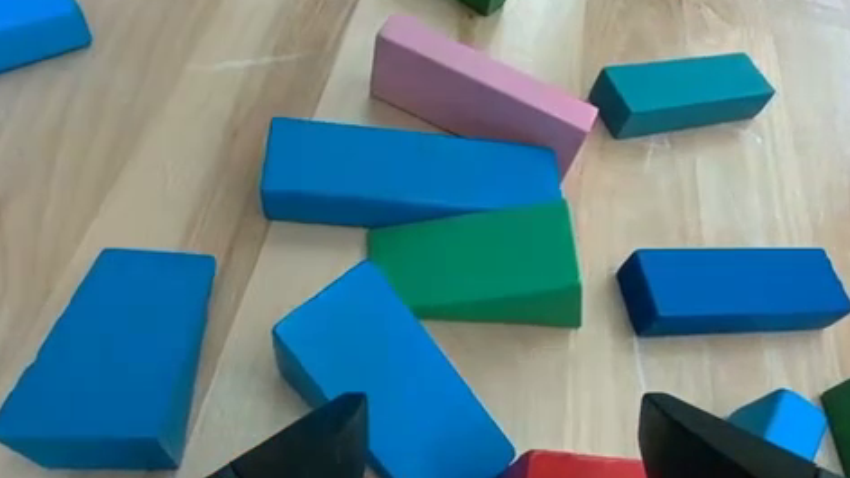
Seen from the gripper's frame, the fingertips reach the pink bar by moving 0 centimeters to the left, 6 centimeters up and 10 centimeters forward.
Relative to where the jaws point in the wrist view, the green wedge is 1 centimeter up.
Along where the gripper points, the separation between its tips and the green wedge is 6 centimeters.
